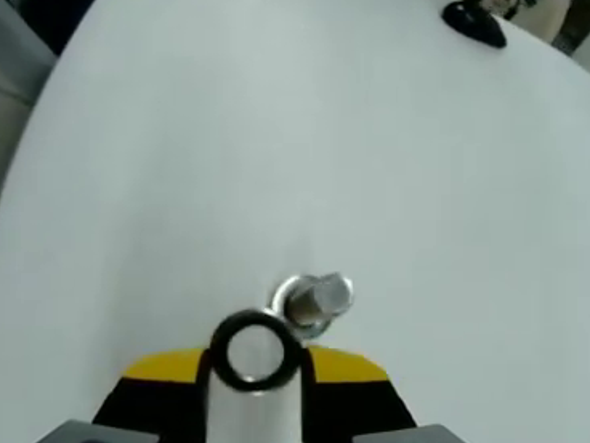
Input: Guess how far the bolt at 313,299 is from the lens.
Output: It's 13.4 centimeters away.
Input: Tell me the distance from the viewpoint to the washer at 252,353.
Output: Maybe 18.0 centimeters.
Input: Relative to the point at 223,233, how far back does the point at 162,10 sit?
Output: Approximately 6.1 centimeters.
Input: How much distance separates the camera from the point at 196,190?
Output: Maybe 20.6 centimeters.
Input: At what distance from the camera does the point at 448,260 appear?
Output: That's 22.7 centimeters.
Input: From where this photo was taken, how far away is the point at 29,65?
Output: That's 19.8 centimeters.
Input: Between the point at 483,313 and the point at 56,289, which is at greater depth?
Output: My answer is the point at 483,313.
